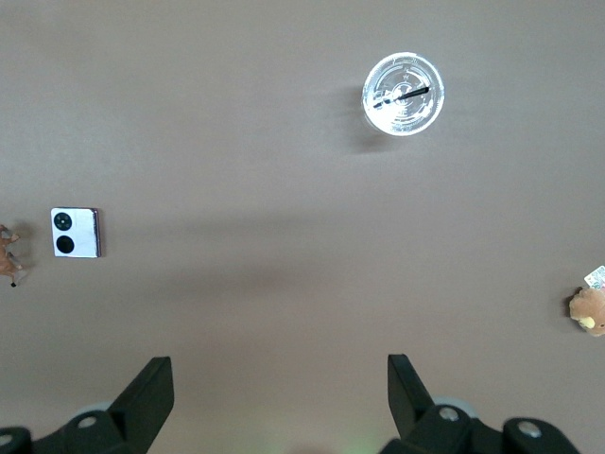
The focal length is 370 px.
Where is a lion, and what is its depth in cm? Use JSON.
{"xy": [3, 258], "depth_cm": 61.1}
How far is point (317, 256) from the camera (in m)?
0.619
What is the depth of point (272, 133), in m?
0.585
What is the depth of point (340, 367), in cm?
65.4
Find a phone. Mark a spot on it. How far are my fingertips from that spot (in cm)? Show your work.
Where the fingertips would meet: pixel (280, 361), depth ≈ 16.4 cm
Phone: pixel (75, 234), depth ≈ 61.4 cm
Forward = object depth − fingertip depth = 61.4 − 16.4 = 45.0 cm
Right of the fingertips ≈ -37.8 cm
Down from the fingertips ≈ -5.0 cm
Total distance = √(forward² + right² + down²) = √(45.0² + (-37.8)² + (-5.0)²) = 59.0 cm
